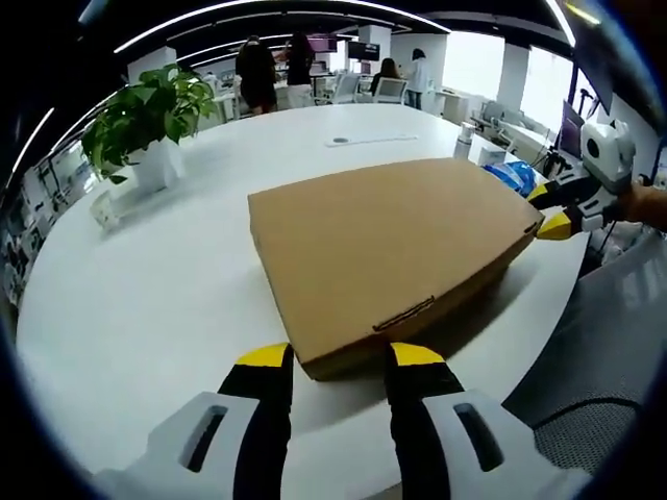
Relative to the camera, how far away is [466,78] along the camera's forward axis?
3387mm

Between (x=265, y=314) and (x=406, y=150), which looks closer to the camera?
(x=265, y=314)

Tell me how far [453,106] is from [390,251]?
5.171 meters

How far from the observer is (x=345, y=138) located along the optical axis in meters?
0.555

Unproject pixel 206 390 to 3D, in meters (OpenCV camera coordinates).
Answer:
(-0.124, 0.131, 0.142)

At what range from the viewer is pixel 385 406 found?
0.479 feet

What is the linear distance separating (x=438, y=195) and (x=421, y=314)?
0.386 ft

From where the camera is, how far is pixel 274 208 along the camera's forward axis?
16.6 cm

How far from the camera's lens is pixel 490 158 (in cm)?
42.8

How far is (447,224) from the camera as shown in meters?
0.155

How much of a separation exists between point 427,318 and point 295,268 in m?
0.086

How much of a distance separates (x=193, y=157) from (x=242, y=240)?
0.486 meters

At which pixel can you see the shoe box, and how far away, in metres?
(392, 250), 0.137 metres

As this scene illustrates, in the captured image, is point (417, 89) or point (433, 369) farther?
point (417, 89)

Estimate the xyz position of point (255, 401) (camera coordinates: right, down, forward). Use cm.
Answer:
(-2.9, 5.2, 5.7)

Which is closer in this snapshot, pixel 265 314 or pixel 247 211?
pixel 265 314

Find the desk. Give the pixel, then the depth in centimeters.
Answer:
(156, 282), 21.9 centimeters

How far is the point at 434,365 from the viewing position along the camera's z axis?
0.266 feet

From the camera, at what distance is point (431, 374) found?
0.074 metres
